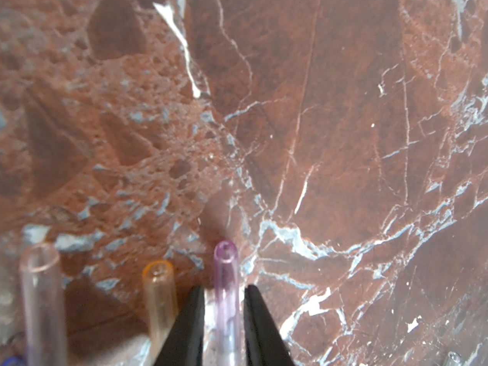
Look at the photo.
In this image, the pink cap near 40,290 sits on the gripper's left.
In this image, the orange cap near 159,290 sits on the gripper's left.
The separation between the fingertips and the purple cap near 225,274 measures 8 millimetres.
